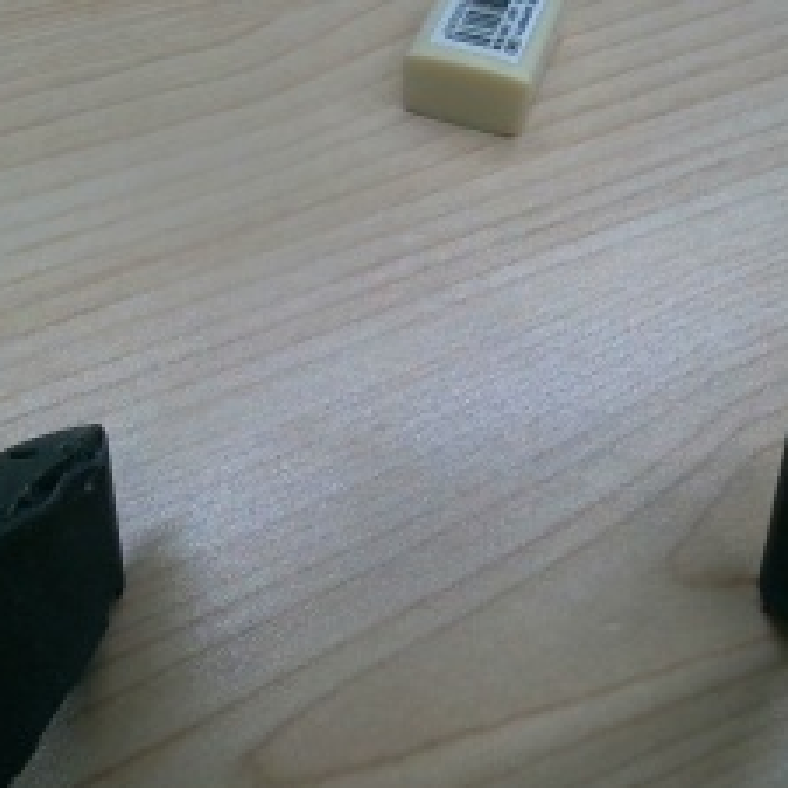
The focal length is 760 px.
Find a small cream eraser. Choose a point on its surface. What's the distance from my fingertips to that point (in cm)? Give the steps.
Where the fingertips would meet: at (432, 471), depth: about 11.4 cm
Small cream eraser: at (485, 43), depth: about 13.2 cm
Ahead = object depth - fingertip depth = 13.2 - 11.4 = 1.8 cm
Right of the fingertips: about 1.1 cm
Down from the fingertips: about -7.3 cm
Distance = sqrt(ahead^2 + right^2 + down^2) = sqrt(1.8^2 + 1.1^2 + (-7.3)^2) = 7.6 cm
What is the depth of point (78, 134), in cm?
13.9
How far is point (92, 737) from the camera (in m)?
0.092
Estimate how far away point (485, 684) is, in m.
0.095
